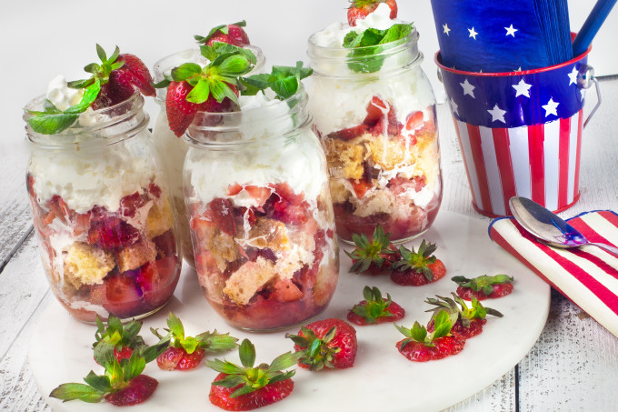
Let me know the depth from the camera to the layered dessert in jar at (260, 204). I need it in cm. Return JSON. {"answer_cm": 56.0}
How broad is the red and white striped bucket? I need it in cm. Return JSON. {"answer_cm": 8.4}
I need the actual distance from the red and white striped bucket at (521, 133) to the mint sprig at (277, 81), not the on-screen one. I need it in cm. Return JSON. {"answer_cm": 19.8}
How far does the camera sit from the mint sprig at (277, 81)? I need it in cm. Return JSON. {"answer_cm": 55.5}
